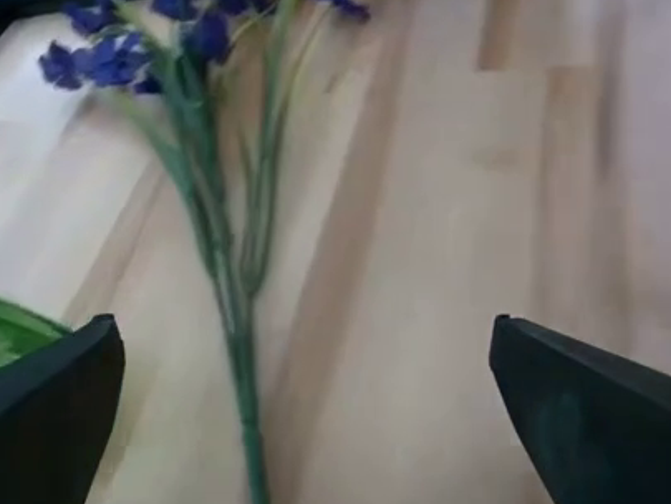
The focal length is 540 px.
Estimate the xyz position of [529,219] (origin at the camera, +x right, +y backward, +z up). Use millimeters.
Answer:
(63, -186, 11)

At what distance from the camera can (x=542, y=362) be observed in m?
0.095

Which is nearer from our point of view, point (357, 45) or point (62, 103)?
point (357, 45)

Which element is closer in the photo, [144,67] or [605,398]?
[605,398]

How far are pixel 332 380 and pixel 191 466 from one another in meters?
0.052

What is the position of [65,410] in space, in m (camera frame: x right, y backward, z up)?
(-0.040, -0.075, -0.024)

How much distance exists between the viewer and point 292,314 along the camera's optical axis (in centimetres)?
18.6

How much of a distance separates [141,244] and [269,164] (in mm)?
64

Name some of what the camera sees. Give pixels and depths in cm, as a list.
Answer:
- purple flower sprig [209, 158]: 23.1 cm
- bench [524, 191]: 19.2 cm

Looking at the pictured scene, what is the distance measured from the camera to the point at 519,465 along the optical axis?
0.146 m

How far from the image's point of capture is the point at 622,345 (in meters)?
0.157

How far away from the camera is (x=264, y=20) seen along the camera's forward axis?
28.5cm

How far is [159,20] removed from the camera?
276mm

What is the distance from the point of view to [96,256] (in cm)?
22.4

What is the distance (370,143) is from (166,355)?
0.116 metres

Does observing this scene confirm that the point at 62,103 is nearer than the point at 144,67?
No

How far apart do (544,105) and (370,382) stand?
0.124 metres

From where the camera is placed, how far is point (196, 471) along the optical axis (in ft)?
0.533
